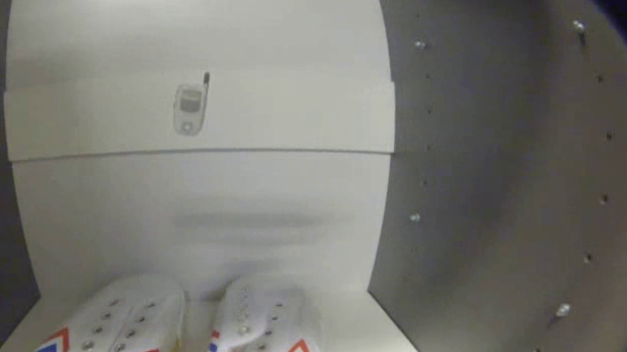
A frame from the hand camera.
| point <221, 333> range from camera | 19.6 cm. |
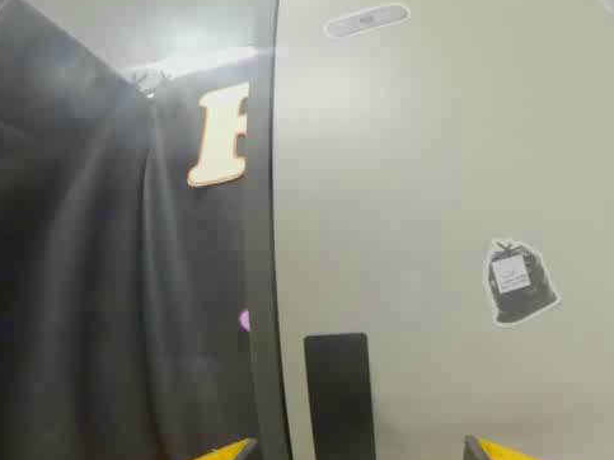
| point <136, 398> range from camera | 73.6 cm. |
